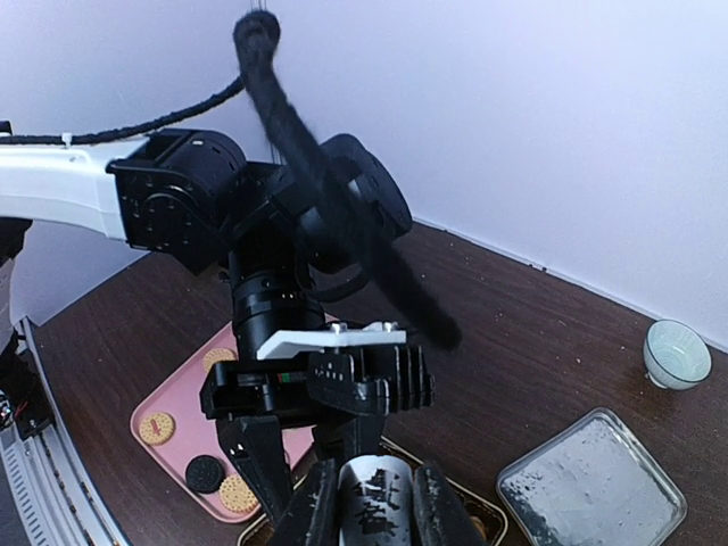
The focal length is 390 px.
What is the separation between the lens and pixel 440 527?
0.061m

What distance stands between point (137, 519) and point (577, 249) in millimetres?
742

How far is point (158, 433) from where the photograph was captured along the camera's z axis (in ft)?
1.304

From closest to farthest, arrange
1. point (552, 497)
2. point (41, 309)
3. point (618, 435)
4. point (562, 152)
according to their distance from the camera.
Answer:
1. point (552, 497)
2. point (618, 435)
3. point (562, 152)
4. point (41, 309)

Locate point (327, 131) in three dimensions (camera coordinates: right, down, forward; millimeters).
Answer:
(-95, -310, 822)

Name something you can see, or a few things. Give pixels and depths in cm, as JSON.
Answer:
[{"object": "silver pebbled rectangular lid", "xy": [592, 484], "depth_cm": 33.6}]

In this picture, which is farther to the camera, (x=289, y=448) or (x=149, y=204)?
(x=289, y=448)

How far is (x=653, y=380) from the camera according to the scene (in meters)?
0.426

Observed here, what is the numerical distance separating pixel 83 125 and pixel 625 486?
1.001 meters

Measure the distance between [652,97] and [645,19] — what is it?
109 millimetres

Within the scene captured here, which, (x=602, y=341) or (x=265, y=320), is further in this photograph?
(x=602, y=341)

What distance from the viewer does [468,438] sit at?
0.405 m

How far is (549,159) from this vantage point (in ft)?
1.794

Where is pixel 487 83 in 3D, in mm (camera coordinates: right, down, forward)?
(188, -297, 547)

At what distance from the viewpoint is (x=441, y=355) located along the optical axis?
502 millimetres

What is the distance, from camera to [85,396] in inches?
17.37

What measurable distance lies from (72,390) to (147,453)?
19.4cm

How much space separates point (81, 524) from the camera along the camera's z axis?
11.64 inches
